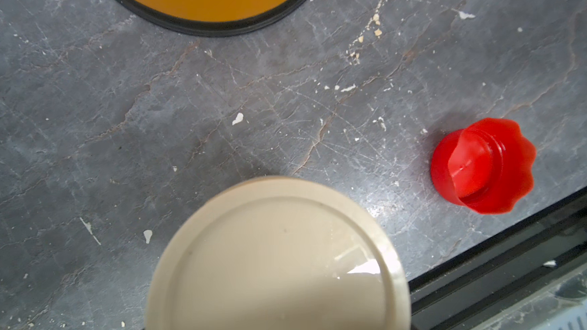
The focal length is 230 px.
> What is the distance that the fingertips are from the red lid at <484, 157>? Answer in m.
0.227
